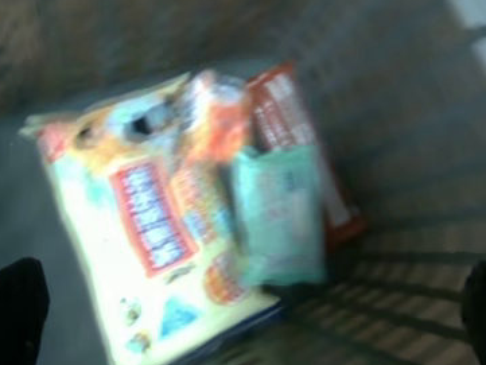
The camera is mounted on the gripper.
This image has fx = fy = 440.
Compared with the red pack seen at 280,116, is the gripper farther left? (yes/no)
Answer: yes
If the goal is clearance from the green wipes pack seen at 278,181, is the correct sideways move for the gripper right or left?
Answer: left
What vertical direction in the picture is the red pack seen at 280,116 from the green wipes pack seen at 278,181, up or down?
Answer: up
Will the fingertips go beyond the red pack seen at 280,116 if the gripper is pushed forward 200 mm? (yes/no)
Answer: no
